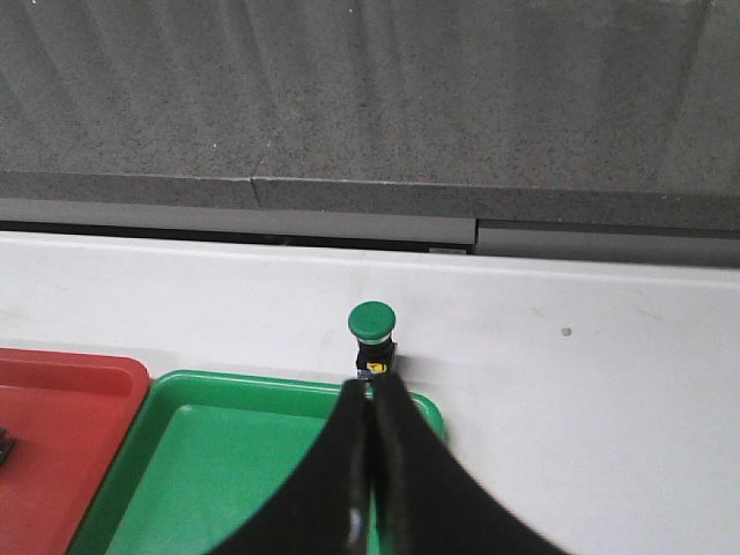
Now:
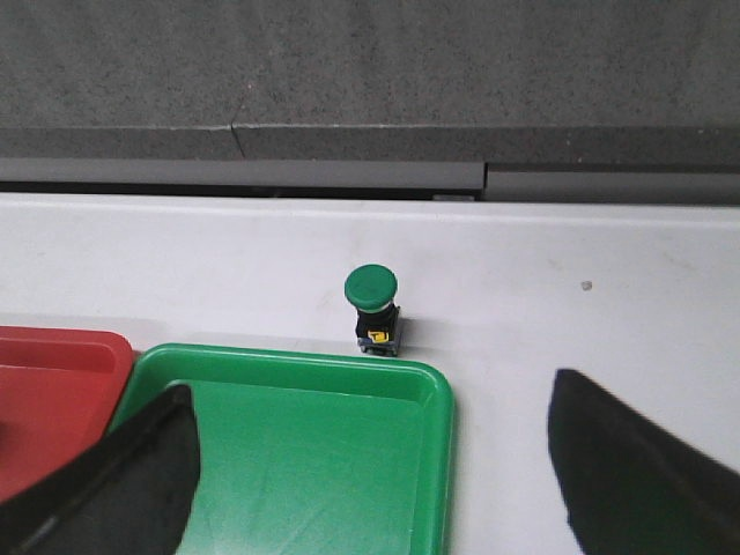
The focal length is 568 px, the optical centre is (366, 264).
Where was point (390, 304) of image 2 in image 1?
[388, 338]
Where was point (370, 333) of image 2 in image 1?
[369, 365]
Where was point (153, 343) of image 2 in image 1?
[167, 370]
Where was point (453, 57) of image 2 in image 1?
[450, 127]
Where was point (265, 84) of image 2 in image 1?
[282, 144]
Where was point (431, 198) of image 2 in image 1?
[427, 250]
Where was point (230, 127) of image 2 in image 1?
[250, 179]
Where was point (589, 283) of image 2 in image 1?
[568, 330]
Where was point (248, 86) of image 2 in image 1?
[267, 144]
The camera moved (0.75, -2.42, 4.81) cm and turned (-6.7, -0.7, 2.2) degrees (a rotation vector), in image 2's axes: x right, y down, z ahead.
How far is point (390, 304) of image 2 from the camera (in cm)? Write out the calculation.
Match in image 1: (388, 338)
Lens distortion: small
Without the rotation = (388, 338) rotated by (6.7, 0.7, -2.2) degrees = (396, 270)
Disparity in y = 270 − 304 = -34 px
Pixels from centre = 270 − 264 = 6 px
Depth = (focal length × move down − pixels from centre × move ahead) / disparity = (568 × (-2.42) − 6 × 4.81) / (-34) = (-1374.56 − 28.86) / (-34) = -1403.42 / (-34) = 41.3 cm
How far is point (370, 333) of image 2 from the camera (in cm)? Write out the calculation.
Match in image 1: (369, 365)
Lens distortion: small
Without the rotation = (369, 365) rotated by (6.7, 0.7, -2.2) degrees = (378, 297)
Disparity in y = 297 − 333 = -36 px
Pixels from centre = 297 − 264 = 33 px
Depth = (focal length × move down − pixels from centre × move ahead) / disparity = (568 × (-2.42) − 33 × 4.81) / (-36) = (-1374.56 − 158.73) / (-36) = -1533.29 / (-36) = 42.6 cm
